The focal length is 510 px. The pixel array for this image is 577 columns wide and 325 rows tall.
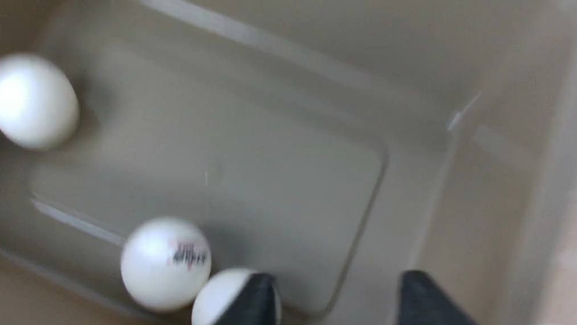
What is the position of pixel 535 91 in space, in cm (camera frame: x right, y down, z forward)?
(11.0, -3.2, 22.6)

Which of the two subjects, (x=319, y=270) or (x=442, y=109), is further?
(x=442, y=109)

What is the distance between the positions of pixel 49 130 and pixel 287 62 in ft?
0.45

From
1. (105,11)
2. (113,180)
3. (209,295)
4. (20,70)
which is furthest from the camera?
(105,11)

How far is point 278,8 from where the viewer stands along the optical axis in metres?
0.29

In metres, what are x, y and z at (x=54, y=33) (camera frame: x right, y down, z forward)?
(-0.137, -0.075, 0.314)

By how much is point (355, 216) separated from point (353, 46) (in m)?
0.10

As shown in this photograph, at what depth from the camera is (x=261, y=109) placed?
0.30 m

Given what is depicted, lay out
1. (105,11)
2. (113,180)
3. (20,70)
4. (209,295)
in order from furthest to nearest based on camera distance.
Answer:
(105,11) > (113,180) > (20,70) > (209,295)

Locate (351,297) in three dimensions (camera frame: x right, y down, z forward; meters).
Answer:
(0.033, 0.071, 0.268)

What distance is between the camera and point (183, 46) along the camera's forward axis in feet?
1.04

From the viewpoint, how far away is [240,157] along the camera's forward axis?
294 millimetres

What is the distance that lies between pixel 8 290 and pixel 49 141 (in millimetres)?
77

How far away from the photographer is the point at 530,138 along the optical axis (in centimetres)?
21.2

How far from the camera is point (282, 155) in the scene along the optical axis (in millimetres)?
295

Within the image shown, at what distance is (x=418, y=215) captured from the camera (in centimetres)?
28.3

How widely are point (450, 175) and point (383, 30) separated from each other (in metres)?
0.09

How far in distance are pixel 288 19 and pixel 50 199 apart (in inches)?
6.42

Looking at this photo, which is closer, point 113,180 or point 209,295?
point 209,295

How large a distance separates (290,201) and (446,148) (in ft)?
0.32

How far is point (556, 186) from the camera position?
7.67 inches

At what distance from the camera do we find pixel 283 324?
26.3 cm

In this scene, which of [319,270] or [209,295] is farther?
[319,270]
